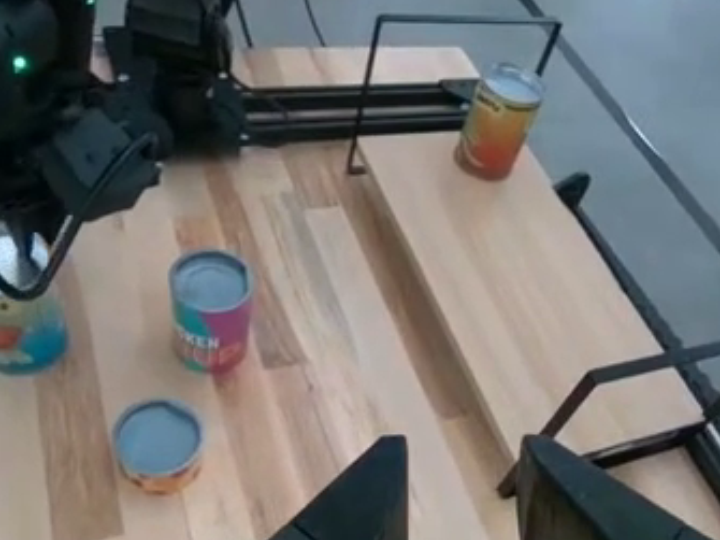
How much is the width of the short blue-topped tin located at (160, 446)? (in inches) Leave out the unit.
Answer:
2.4
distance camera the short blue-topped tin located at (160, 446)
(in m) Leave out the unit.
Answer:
0.515
